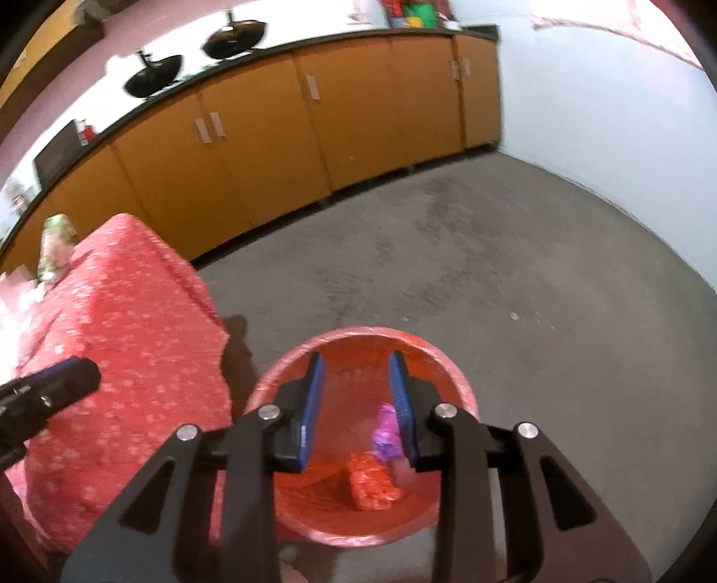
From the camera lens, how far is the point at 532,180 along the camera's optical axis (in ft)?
3.637

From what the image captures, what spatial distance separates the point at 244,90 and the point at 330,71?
0.338 m

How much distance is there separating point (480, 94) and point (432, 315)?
4.259ft

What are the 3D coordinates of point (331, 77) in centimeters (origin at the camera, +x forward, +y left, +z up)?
(83.0, 10.0, 83.6)

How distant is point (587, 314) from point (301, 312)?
84.0 centimetres

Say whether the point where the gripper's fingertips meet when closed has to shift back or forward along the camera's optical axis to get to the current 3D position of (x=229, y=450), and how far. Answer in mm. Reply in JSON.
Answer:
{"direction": "back", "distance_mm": 70}

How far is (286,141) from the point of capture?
0.933m

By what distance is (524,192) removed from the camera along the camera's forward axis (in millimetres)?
1037

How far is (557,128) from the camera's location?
95.9cm

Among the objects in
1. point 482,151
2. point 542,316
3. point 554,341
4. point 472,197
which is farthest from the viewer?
point 482,151

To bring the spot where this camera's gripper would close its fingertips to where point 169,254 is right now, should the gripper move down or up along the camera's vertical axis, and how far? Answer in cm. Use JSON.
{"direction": "up", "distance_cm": 12.0}

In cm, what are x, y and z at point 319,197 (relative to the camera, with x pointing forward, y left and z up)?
(115.7, 16.4, 41.6)

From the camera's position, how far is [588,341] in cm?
51.8

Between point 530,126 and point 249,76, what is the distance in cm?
143.2

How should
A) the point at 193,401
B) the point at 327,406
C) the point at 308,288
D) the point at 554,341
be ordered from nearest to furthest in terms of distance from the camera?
the point at 193,401
the point at 327,406
the point at 554,341
the point at 308,288

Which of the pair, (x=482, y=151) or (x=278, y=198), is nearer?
(x=278, y=198)

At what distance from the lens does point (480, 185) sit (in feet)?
3.681

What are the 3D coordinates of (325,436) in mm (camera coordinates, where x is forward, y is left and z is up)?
(421, 54, -243)

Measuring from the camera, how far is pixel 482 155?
4.552 feet

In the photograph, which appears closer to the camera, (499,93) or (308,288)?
(308,288)

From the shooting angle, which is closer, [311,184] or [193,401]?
[193,401]

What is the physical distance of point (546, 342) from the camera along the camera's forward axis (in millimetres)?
558

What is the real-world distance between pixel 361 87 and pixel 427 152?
48.8 cm

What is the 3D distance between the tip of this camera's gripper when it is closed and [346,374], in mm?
289

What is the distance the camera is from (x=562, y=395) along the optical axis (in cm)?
45.7

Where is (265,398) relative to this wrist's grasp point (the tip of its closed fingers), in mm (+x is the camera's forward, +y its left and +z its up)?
(194, 119, -100)

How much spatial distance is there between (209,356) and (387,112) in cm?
114.1
